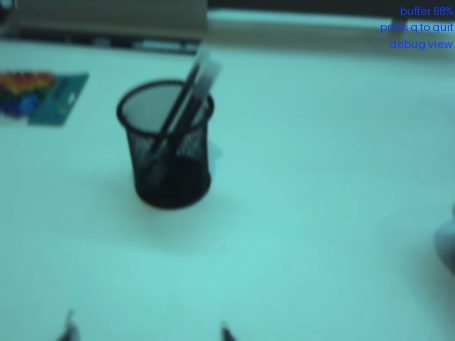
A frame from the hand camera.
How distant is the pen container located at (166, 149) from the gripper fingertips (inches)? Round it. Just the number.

10

